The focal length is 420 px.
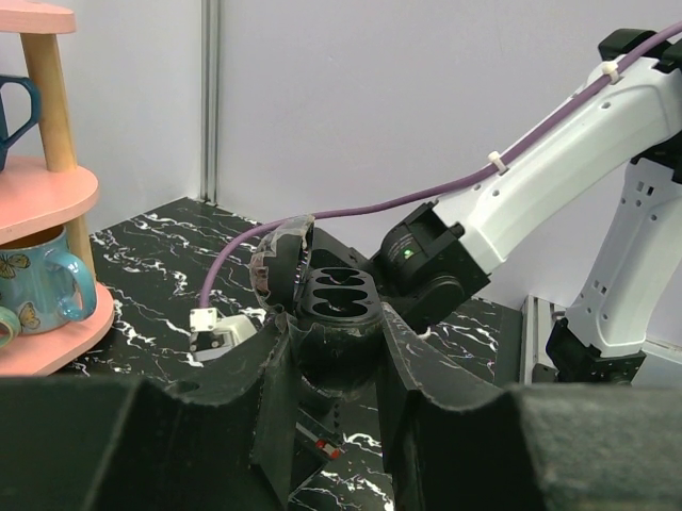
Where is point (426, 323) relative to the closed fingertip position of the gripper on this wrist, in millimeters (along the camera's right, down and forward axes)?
(67, 30, 171)

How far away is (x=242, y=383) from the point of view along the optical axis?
0.075m

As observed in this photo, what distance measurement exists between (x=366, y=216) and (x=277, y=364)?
0.768 metres

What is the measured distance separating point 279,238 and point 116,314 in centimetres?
54.9

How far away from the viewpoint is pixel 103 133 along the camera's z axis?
2.253 ft

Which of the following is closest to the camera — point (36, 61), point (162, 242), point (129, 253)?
point (36, 61)

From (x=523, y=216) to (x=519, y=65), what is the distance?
17.82 inches

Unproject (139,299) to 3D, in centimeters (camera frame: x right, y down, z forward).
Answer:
(-29.6, 5.9, 60.0)

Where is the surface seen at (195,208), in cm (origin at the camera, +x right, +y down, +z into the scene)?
(-31.4, -11.0, 88.6)

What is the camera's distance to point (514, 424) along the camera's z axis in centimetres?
3.3

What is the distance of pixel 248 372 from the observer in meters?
0.083

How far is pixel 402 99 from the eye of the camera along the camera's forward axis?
2.405 ft

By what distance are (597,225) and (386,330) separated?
735 millimetres

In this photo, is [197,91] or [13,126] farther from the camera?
[197,91]

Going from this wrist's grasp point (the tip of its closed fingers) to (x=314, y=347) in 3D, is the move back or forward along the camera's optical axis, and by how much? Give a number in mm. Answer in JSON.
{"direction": "back", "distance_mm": 41}

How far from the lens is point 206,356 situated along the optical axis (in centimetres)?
34.7

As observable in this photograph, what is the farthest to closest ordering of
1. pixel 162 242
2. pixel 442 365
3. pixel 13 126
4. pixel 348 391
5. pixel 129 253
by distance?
pixel 162 242, pixel 129 253, pixel 13 126, pixel 348 391, pixel 442 365

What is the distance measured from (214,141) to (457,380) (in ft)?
3.059

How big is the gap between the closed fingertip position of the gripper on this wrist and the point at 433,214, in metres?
0.214

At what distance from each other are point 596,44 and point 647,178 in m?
0.367

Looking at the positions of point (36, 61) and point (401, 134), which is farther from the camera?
point (401, 134)

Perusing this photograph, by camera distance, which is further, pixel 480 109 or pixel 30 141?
pixel 480 109

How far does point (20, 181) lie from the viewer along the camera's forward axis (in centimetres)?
43.3

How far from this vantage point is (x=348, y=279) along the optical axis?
0.144 meters

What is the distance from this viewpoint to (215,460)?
4.5cm

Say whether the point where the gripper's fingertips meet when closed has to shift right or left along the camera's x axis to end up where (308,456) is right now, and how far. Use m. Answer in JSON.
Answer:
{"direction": "left", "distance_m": 0.027}

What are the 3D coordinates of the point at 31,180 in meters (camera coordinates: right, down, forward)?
(-0.333, -0.085, 0.439)
